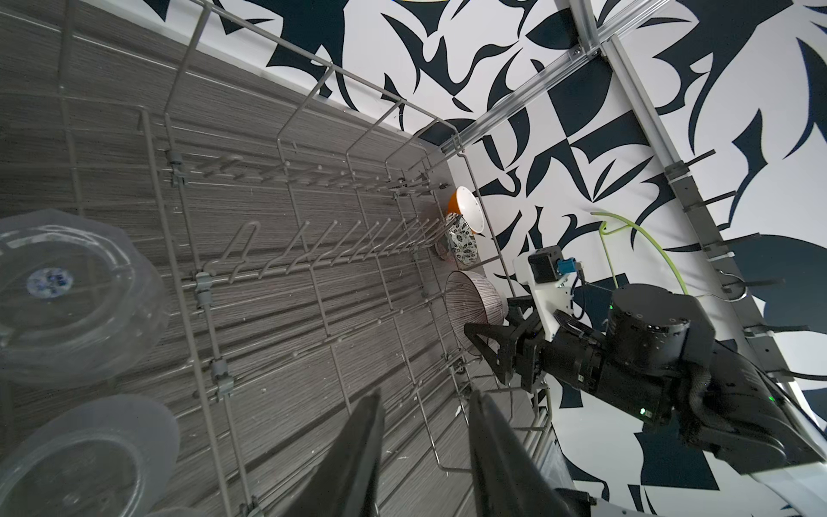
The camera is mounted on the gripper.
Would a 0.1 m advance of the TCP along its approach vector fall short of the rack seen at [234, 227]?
Yes
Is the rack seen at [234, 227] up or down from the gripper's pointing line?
Down
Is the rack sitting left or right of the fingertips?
Left
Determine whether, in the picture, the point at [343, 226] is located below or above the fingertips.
Above
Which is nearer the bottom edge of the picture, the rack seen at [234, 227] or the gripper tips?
The gripper tips
